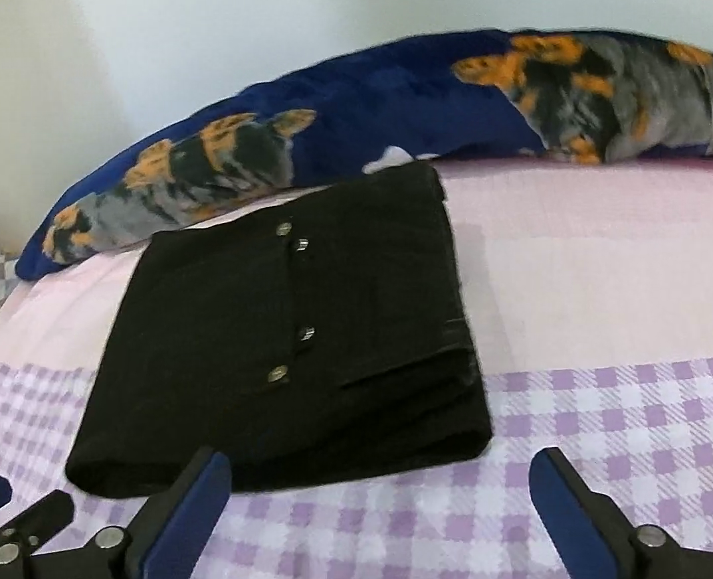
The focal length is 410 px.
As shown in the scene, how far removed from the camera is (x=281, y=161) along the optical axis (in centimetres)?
38.4

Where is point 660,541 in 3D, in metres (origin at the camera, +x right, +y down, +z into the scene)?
(0.062, 0.049, 0.054)

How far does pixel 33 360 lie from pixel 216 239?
0.910 feet

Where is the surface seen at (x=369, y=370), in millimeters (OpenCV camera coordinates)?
(5, 35, 175)

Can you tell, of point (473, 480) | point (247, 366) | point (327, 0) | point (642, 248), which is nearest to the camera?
point (473, 480)

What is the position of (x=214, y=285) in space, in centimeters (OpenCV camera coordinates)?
(-10.0, -0.5, 27.7)

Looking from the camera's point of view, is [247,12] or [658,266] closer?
[658,266]

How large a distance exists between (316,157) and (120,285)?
9.70 inches

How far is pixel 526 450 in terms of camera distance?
0.176 metres

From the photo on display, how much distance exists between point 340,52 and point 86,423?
0.460 m

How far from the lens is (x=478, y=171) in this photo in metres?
0.372

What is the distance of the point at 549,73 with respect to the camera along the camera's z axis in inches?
11.75

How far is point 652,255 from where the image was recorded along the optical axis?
24.2 cm

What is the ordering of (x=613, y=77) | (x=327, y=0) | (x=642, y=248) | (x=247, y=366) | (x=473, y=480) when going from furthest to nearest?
(x=327, y=0)
(x=613, y=77)
(x=642, y=248)
(x=247, y=366)
(x=473, y=480)

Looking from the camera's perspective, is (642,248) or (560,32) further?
(560,32)

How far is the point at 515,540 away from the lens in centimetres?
14.7

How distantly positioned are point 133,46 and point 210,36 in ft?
0.415

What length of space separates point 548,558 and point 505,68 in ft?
1.184

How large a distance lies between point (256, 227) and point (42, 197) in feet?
2.175

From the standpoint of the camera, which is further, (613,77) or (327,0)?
(327,0)

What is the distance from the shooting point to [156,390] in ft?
0.768

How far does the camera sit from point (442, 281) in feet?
0.631

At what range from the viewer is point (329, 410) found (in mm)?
176
